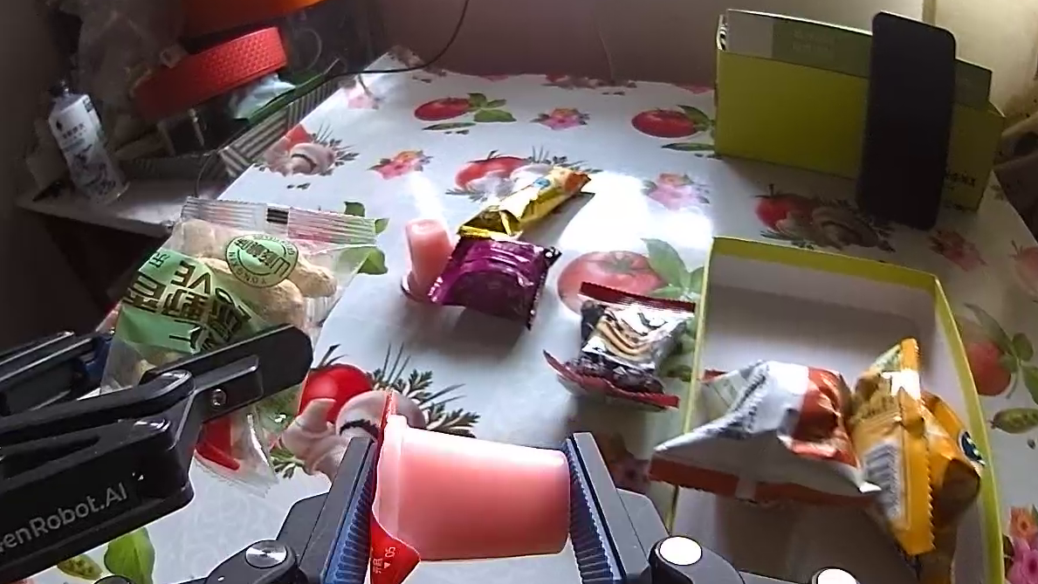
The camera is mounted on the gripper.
how far away is the lime box near (802, 109) from the camera in this shot
Answer in a sentence.
The depth of the lime box near (802, 109) is 35.4 cm.

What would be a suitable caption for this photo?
A gripper holds a pink cup above a table scattered with packaged snacks.

how far apart the purple packet near (491, 279) and the object near (525, 202)
Answer in a sentence.
The distance from the purple packet near (491, 279) to the object near (525, 202) is 7.8 cm.

Tell me how wide the purple packet near (491, 279) is. Answer in a sentence.
The purple packet near (491, 279) is roughly 6.0 cm across.

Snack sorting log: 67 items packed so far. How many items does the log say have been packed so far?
The log says 67 items have been packed so far.

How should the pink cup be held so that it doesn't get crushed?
Gently, by its sides

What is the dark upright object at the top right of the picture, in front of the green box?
It is a flat black slab with rounded corners, shaped like a phone.

So how far is the lime box near (802, 109) from the white-orange packet near (767, 424)? Answer in a sentence.
distance from the lime box near (802, 109) to the white-orange packet near (767, 424) is roughly 32.5 cm

